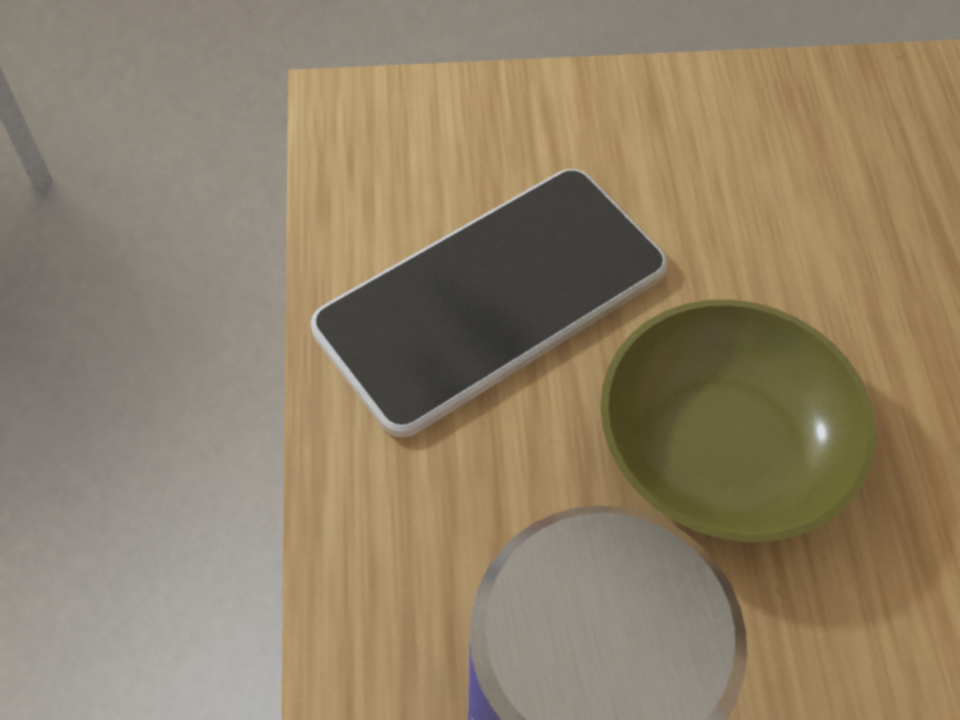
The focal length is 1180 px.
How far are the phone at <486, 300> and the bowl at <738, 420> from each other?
11.2 centimetres
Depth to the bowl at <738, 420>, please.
46.4 centimetres
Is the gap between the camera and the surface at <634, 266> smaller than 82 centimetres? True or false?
True
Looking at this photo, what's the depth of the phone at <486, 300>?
48.7 centimetres
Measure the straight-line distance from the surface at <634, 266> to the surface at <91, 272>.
120.7 centimetres
